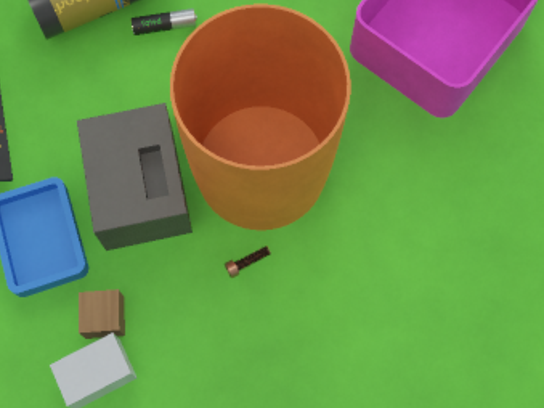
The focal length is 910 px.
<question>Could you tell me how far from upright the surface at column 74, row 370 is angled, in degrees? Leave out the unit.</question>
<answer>90</answer>
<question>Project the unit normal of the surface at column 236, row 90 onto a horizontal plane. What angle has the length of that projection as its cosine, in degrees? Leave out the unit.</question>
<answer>3</answer>
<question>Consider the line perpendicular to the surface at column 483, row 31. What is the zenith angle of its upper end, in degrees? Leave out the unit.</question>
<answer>0</answer>
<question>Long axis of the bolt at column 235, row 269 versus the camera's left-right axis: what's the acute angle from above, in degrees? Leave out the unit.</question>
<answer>28</answer>
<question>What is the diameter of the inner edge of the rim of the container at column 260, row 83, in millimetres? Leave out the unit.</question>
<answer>104</answer>
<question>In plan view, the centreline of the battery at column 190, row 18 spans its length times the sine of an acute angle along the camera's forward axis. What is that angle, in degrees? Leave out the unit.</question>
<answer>10</answer>
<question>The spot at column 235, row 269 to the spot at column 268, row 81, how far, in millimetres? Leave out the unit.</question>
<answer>137</answer>
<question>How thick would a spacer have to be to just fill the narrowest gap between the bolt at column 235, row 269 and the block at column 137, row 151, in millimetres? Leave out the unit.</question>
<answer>34</answer>
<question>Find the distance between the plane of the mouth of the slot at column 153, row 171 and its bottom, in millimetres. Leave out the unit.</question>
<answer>12</answer>
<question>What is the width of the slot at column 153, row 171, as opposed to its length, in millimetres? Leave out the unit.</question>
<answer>15</answer>
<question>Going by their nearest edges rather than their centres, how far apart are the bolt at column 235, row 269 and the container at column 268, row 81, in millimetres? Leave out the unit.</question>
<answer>12</answer>
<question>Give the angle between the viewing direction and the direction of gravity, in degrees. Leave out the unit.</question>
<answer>17</answer>
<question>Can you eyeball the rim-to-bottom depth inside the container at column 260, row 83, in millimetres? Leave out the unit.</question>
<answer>149</answer>
